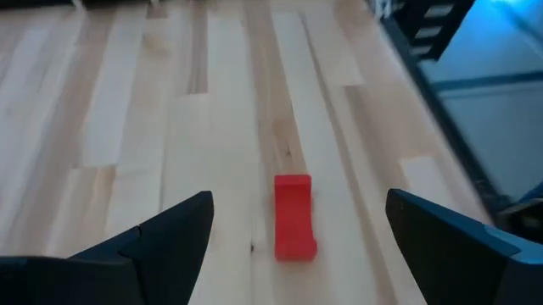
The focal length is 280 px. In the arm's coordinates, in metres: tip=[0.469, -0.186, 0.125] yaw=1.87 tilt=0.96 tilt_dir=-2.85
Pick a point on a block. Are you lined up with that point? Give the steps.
Block: pixel (295, 215)
Going straight down, the gripper lands at: (286, 272)
Error right in the image ≈ 0.008 m
Error up in the image ≈ 0.038 m
Image right, in the arm's axes = (cos(yaw), sin(yaw)) = (cos(1.87), sin(1.87)) = (-0.295, 0.956)
Image up, in the arm's axes = (-sin(yaw), cos(yaw)) = (-0.956, -0.295)
Move = error right · image right + error up · image up = 0.008 · (-0.295, 0.956) + 0.038 · (-0.956, -0.295) = (-0.039, -0.004) m
New position = tip + move = (0.469, -0.186) + (-0.039, -0.004) = (0.430, -0.190) m
Distance to move = √((-0.039)² + (-0.004)²) = 0.039 m
Lined up (within 0.02 m)? 0.039 ≥ 0.02, so no
